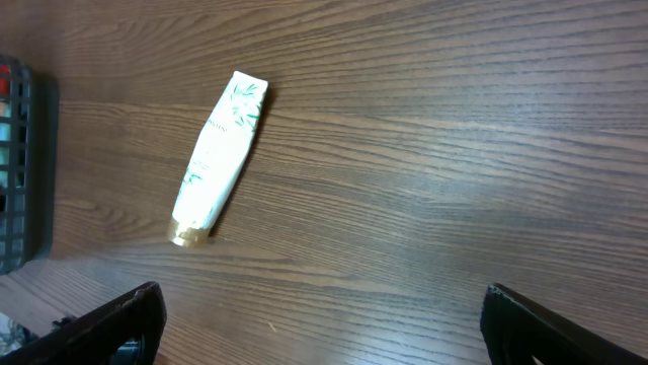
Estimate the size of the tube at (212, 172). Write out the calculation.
Real span ≈ 21.0 cm
Opposite edges: (184, 246), (249, 76)
Apparent span = √((249 - 184)² + (246 - 76)²) = 182 px
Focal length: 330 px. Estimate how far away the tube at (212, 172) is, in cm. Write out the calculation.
Depth = focal length × real span / apparent span = 330 × 21.0 / 182 = 38.1 cm
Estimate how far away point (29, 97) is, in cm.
51.9
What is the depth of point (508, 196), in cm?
27.9
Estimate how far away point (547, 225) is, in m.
0.267
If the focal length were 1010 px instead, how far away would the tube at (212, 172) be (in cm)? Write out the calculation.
Depth = focal length × real span / apparent span = 1010 × 21.0 / 182 = 116.5 cm
